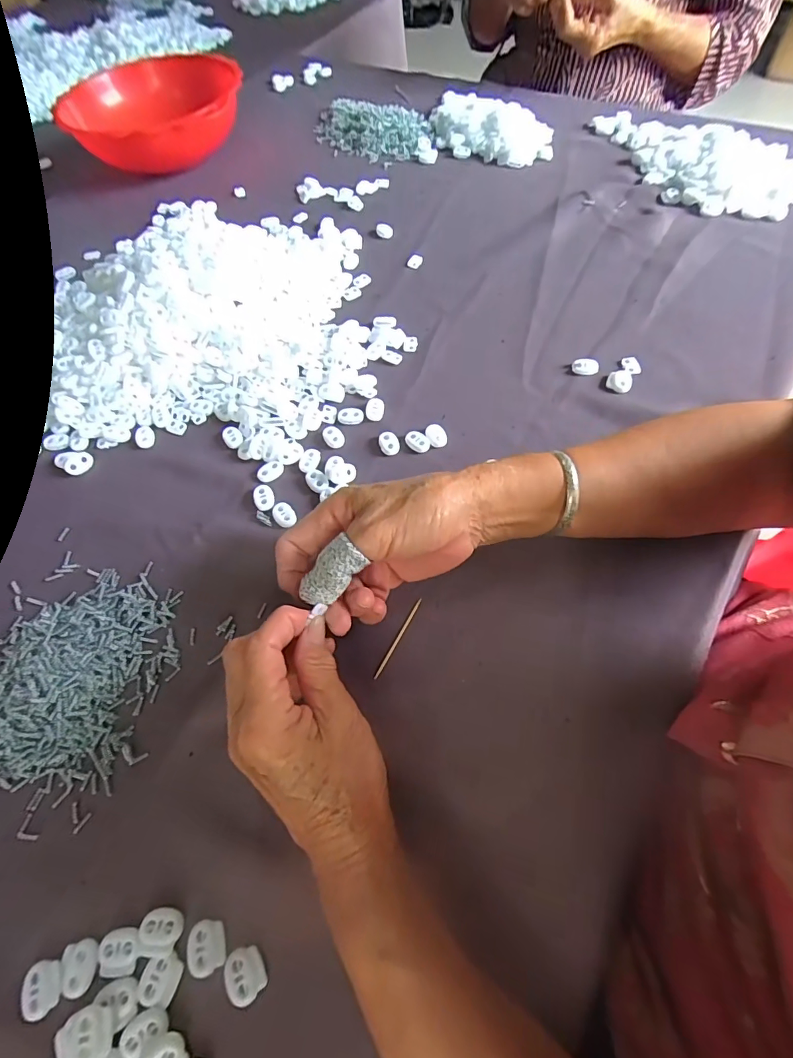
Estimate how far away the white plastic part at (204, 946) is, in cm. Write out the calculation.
Endpoints: (206, 919), (206, 978)
Physical size: about 3.1 cm
Apparent size = 978 - 919 = 59 px
Focal length: about 460 px
Depth = focal length * physical size / apparent size = 460 * 3.1 / 59 = 24.2 cm
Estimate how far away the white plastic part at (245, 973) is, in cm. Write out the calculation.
Endpoints: (245, 946), (245, 1008)
Physical size: about 3.1 cm
Apparent size = 1008 - 946 = 62 px
Depth = focal length * physical size / apparent size = 460 * 3.1 / 62 = 23.0 cm
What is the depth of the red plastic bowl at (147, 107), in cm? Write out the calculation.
Endpoints: (52, 115), (238, 103)
Physical size: about 25.7 cm
Apparent size = sqrt((238 - 52)^2 + (115 - 103)^2) = 186 px
Depth = focal length * physical size / apparent size = 460 * 25.7 / 186 = 63.6 cm
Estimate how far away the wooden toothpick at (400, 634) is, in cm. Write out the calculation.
Endpoints: (421, 599), (374, 680)
Physical size: about 6.3 cm
Apparent size = sqrt((421 - 374)^2 + (680 - 599)^2) = 94 px
Depth = focal length * physical size / apparent size = 460 * 6.3 / 94 = 30.8 cm
